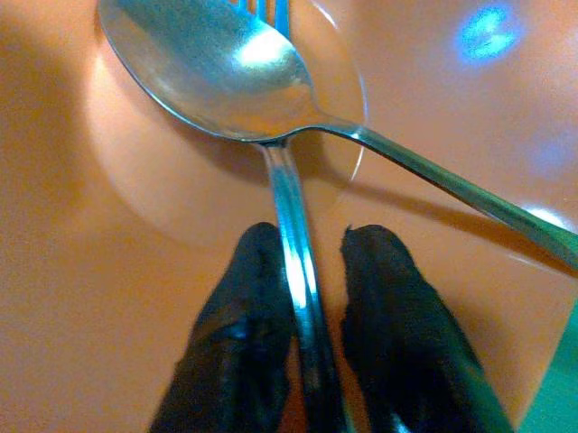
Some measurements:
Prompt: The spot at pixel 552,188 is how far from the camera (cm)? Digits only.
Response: 10.5

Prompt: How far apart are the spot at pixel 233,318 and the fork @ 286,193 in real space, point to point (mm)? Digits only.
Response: 40

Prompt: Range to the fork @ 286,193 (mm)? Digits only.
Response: 96

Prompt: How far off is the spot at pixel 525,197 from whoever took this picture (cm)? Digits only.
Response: 10.6

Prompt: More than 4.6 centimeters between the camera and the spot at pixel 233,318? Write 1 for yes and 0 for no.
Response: 1

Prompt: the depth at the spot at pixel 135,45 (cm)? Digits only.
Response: 10.2

